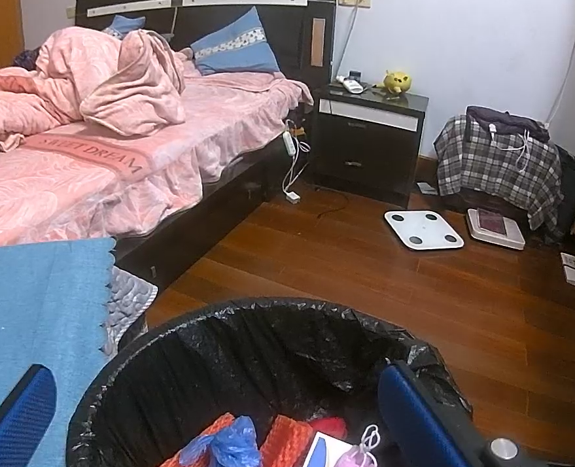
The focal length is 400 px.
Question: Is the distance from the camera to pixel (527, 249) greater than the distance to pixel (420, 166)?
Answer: No

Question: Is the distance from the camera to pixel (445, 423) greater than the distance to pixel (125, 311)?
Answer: No

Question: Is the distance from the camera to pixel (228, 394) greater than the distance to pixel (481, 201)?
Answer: No

